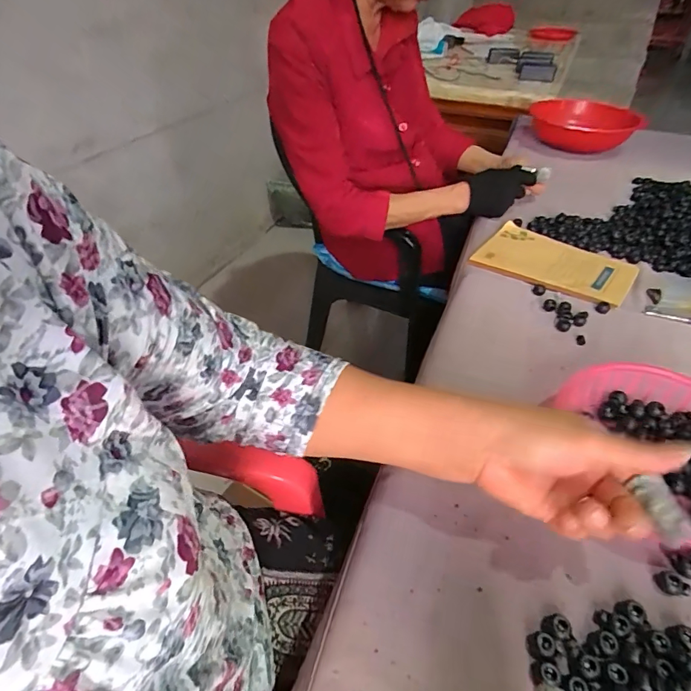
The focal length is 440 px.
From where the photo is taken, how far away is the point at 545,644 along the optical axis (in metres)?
0.29

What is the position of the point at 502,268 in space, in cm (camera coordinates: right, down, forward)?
(23.3, -11.5, 65.2)

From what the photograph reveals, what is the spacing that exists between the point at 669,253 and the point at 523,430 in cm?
59.8

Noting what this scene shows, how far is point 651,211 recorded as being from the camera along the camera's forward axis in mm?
772

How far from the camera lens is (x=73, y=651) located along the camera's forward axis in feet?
0.58

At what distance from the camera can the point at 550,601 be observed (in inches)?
12.48

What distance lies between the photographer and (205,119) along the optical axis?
5.026 ft

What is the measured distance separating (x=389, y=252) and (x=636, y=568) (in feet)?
2.32

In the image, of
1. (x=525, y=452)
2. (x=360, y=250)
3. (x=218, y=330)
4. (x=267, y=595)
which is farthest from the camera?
(x=360, y=250)

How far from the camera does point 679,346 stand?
21.28 inches

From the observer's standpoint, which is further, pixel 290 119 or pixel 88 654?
pixel 290 119

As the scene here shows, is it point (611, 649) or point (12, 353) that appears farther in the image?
point (611, 649)

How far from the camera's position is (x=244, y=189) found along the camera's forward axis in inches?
69.91

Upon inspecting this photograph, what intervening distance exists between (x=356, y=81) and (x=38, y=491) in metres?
0.81

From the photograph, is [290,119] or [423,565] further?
[290,119]

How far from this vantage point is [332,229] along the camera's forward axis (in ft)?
2.62

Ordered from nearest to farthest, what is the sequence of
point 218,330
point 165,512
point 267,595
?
1. point 165,512
2. point 218,330
3. point 267,595

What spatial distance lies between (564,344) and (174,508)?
473 millimetres

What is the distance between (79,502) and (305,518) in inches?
11.75

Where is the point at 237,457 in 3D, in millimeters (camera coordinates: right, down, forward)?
(-107, 110, 431)

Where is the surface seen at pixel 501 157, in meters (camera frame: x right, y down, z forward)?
(0.322, -0.389, 0.905)

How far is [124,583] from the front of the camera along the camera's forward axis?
198 millimetres

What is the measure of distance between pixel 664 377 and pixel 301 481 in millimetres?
366
